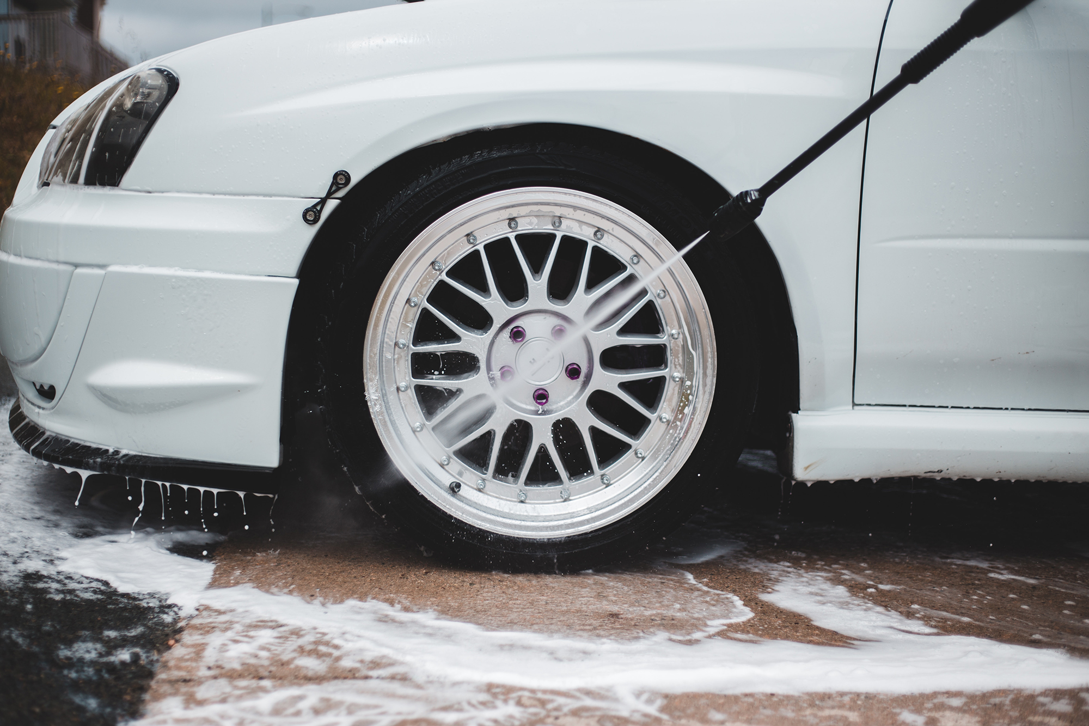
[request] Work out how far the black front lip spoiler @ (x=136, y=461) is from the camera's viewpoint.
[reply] 4.4 feet
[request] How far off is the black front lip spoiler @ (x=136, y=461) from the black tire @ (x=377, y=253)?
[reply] 1.4 feet
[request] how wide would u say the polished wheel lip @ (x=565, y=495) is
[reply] 1.6 feet
